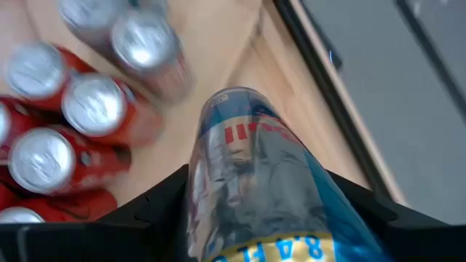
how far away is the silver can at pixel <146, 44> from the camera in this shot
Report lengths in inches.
Around 8.7 in.
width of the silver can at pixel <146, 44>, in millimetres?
Around 59 mm.
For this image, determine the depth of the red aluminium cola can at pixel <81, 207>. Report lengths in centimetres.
Around 24.8 cm.
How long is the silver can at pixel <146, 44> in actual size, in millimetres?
Around 113 mm.
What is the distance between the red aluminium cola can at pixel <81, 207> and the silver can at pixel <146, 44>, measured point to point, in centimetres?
Around 18.3 cm.
